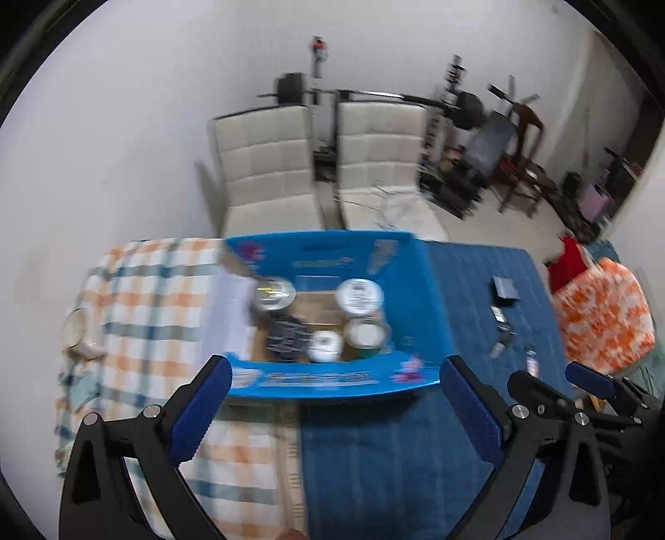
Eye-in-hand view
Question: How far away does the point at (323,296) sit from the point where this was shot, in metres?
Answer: 0.469 m

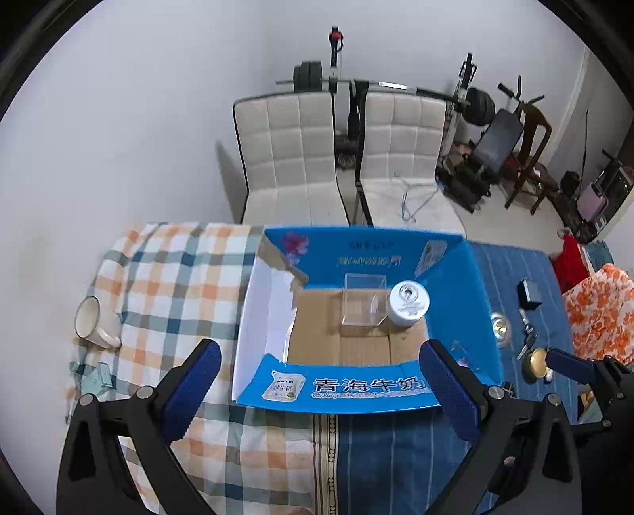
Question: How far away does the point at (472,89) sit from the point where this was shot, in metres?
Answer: 1.151 m

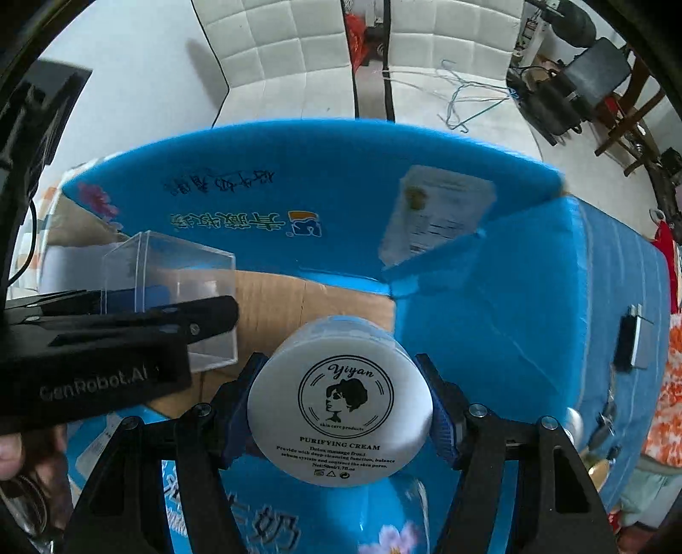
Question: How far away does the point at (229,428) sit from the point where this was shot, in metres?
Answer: 0.064 m

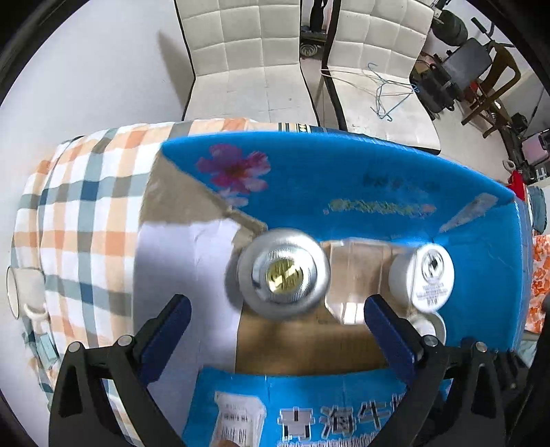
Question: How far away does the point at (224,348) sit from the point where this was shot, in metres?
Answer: 0.180 m

